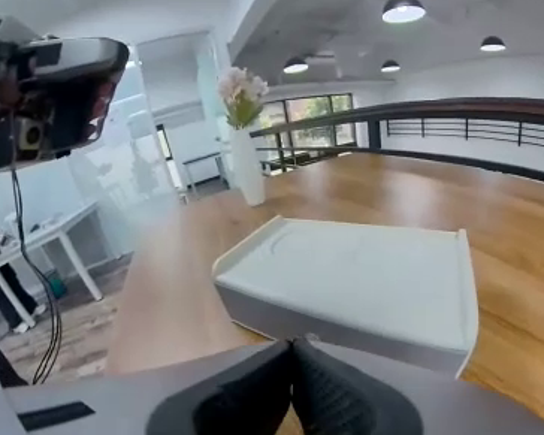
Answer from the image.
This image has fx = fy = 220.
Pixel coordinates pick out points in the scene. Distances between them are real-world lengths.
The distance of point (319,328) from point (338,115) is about 1.469 metres.
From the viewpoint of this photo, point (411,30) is 4.831 metres away.
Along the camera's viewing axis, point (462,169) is 0.601 metres out.
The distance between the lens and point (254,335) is 0.261 metres.
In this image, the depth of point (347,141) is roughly 6.944 metres.
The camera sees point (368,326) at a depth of 0.149 metres.
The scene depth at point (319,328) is 0.175 metres.
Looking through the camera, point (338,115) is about 1.371 metres away.
